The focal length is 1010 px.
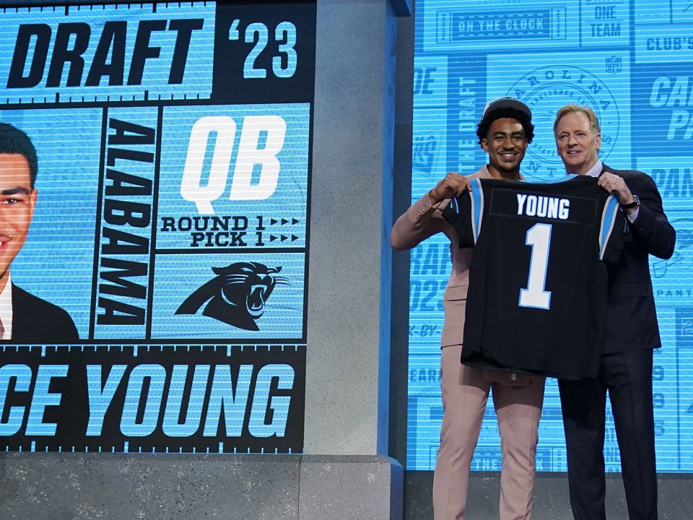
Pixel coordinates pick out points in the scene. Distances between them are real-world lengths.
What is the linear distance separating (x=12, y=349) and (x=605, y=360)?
3.03 metres

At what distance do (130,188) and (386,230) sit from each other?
1311 mm

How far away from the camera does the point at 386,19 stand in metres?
4.94

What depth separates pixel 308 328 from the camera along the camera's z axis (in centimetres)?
476

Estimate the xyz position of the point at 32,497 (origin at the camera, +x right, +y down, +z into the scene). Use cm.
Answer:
(-146, 111, 470)

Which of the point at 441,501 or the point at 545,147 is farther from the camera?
the point at 545,147

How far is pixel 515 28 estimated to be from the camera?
515 cm

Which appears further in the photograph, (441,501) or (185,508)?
(185,508)

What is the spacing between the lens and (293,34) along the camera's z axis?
5098 millimetres

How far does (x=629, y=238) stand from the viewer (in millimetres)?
3331

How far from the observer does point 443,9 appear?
5218 mm

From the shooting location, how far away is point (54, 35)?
5276 mm

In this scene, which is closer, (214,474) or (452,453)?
(452,453)

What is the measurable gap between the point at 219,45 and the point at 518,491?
116 inches

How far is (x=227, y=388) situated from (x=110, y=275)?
831 millimetres

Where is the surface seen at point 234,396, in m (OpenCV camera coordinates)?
(-0.54, 0.65, 4.81)

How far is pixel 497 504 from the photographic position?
4.81 m

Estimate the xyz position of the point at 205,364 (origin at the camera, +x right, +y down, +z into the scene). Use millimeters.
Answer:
(-682, 504, 4864)

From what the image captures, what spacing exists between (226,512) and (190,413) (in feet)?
1.73

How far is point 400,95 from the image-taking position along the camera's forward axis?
521 cm

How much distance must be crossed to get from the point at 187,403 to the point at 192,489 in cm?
44
